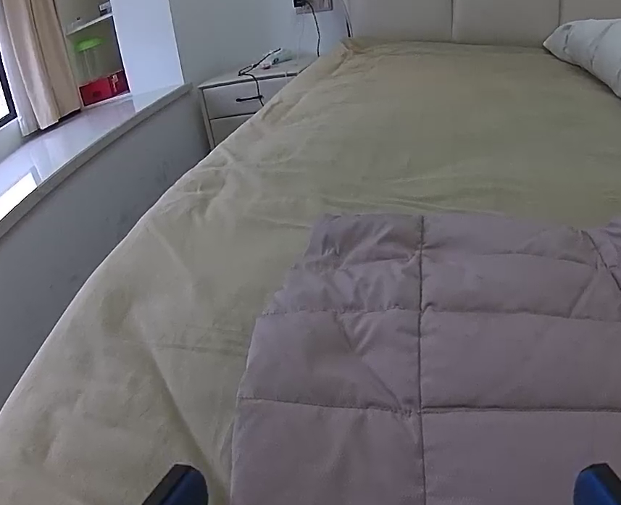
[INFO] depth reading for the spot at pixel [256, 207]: 59.9 cm
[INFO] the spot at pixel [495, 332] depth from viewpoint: 24.0 cm
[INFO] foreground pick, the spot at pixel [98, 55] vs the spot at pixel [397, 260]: the spot at pixel [397, 260]
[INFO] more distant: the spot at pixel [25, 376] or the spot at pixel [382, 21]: the spot at pixel [382, 21]
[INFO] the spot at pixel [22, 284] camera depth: 111.2 cm
